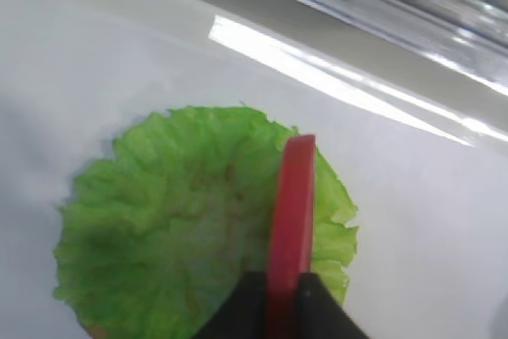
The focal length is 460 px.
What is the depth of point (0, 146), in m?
0.199
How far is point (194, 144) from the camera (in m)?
0.197
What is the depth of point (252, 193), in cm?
19.9
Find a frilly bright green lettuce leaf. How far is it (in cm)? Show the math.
Position in the image: (167, 220)
Opposite edges: (74, 311), (277, 123)
Size in the image = √((277 − 74)² + (311 − 123)²) = 277 px
Real size ≈ 11.6 cm
Distance = focal length × real size ÷ size in the image = 460 × 11.6 ÷ 277 = 19.3 cm
